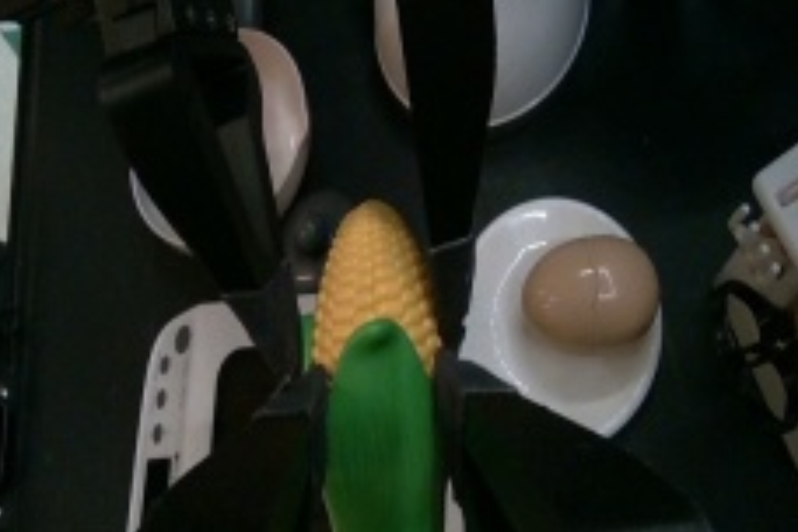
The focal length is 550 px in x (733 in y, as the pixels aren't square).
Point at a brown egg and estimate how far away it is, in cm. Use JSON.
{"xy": [593, 295], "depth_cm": 23.3}
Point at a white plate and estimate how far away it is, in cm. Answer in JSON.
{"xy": [572, 372], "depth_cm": 25.4}
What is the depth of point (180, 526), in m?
0.078
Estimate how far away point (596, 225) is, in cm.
26.6
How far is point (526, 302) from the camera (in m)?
0.249
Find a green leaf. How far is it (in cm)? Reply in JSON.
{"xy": [383, 470], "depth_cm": 13.5}
